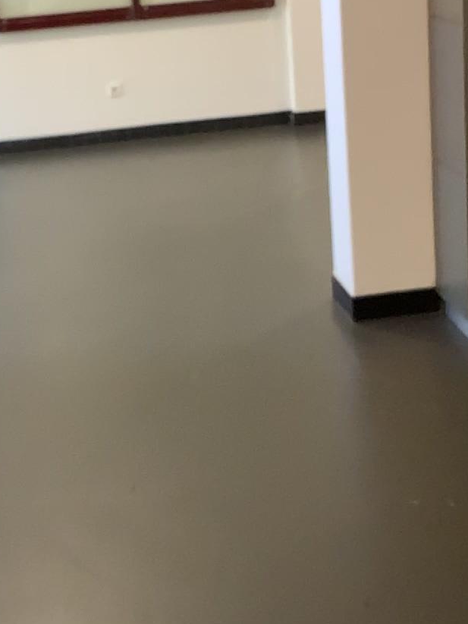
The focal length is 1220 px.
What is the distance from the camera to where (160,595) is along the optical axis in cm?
287

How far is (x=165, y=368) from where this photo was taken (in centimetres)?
417

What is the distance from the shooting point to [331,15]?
4.17 m

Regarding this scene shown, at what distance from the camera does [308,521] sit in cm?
314

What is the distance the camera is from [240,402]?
3.87 meters

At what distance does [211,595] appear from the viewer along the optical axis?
2.85m

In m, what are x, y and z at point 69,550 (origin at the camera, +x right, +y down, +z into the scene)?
(-0.41, 0.59, 3.08)

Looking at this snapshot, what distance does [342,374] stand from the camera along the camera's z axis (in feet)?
13.3

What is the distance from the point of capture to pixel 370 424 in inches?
144

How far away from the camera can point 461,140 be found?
13.7 ft
